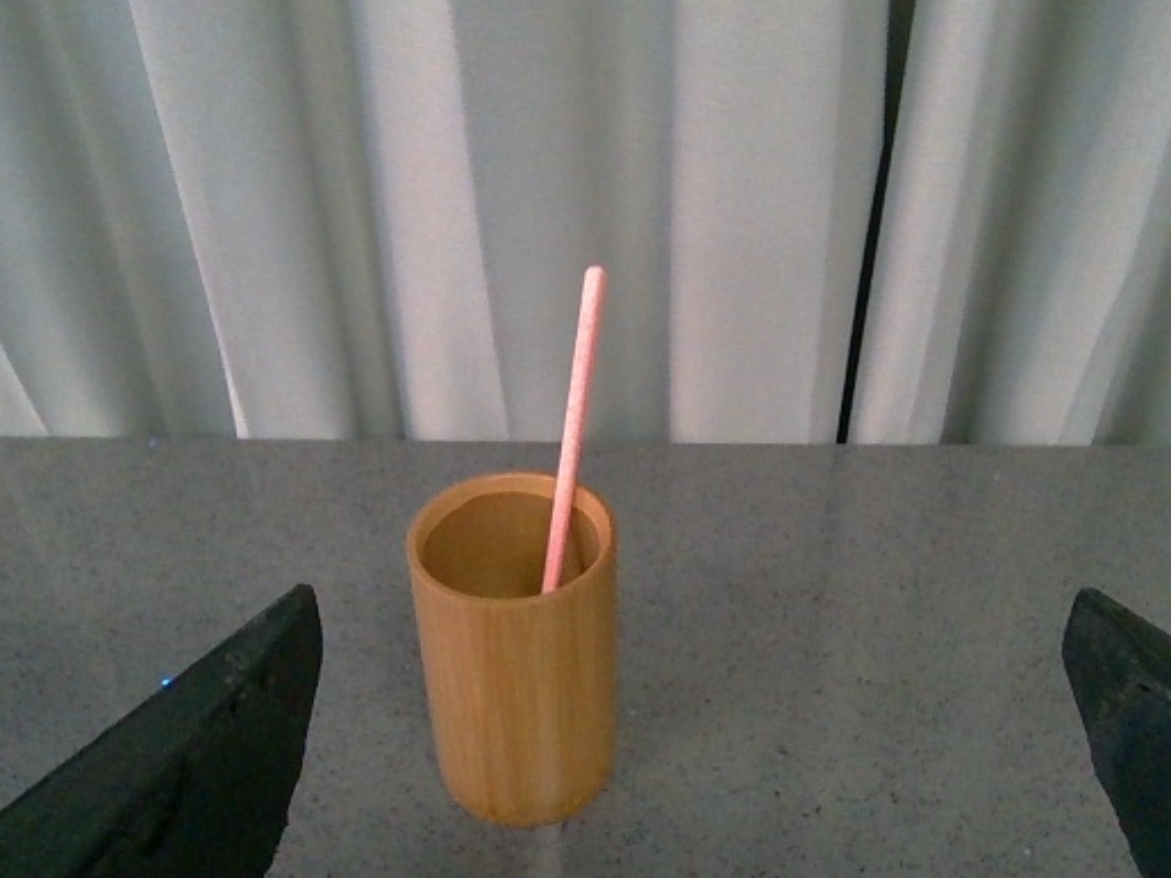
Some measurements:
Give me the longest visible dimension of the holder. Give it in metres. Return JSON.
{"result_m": 0.147}
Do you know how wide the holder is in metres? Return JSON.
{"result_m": 0.075}
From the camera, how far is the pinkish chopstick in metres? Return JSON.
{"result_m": 0.367}
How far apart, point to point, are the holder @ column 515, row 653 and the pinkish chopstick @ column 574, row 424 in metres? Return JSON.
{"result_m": 0.094}
